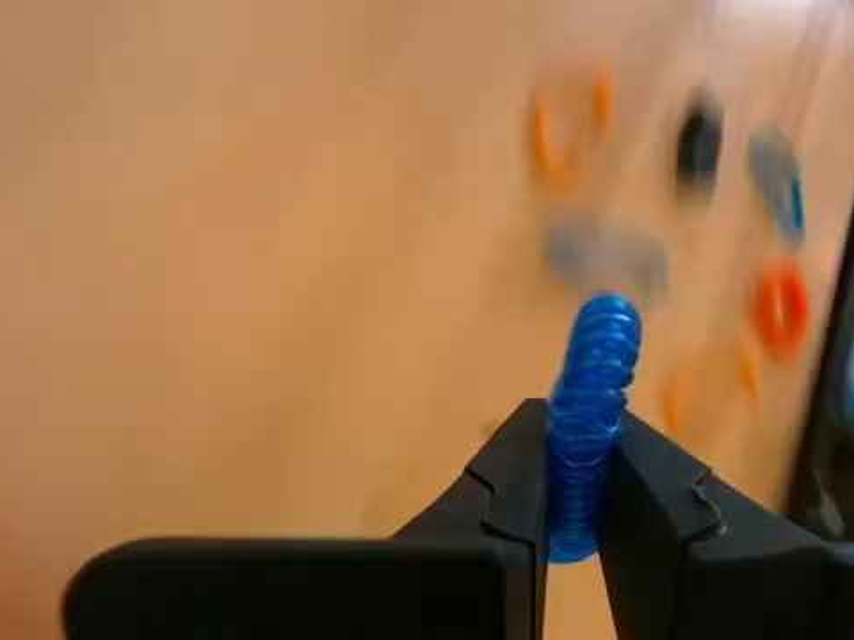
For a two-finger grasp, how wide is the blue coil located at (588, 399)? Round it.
0.01 meters
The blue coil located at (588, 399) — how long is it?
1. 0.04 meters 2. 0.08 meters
1.
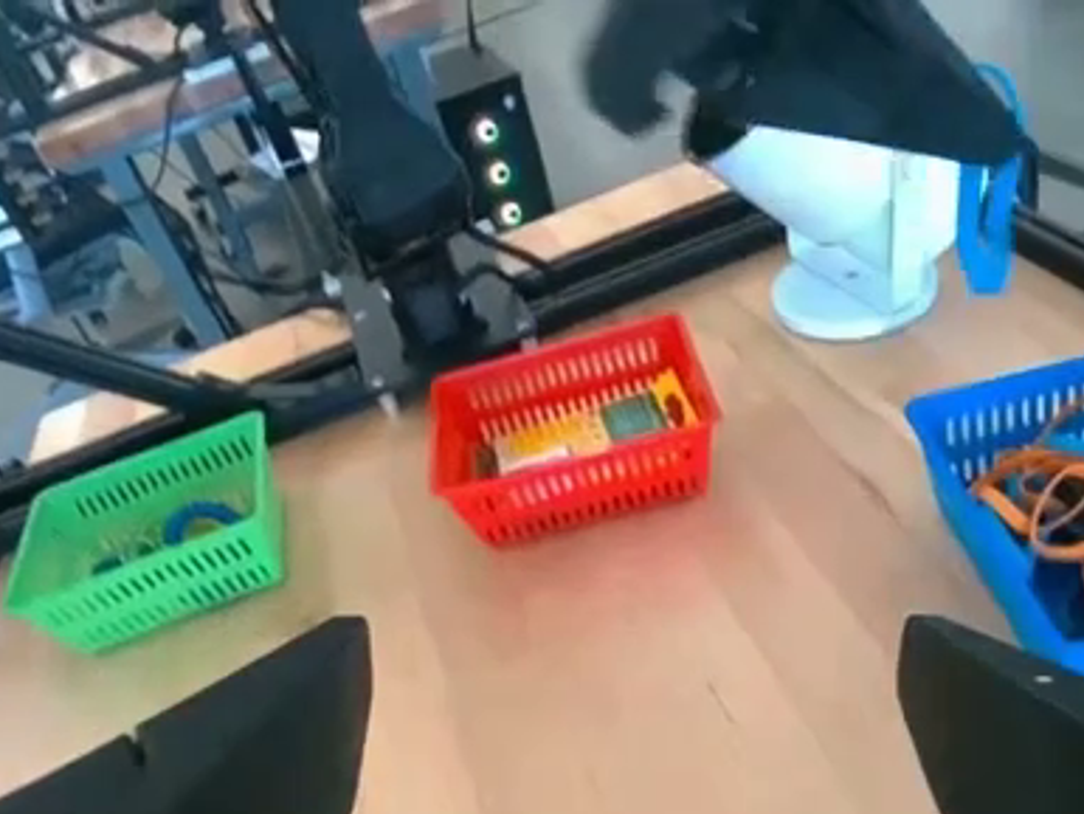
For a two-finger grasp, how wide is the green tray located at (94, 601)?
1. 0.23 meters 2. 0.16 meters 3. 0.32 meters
2.
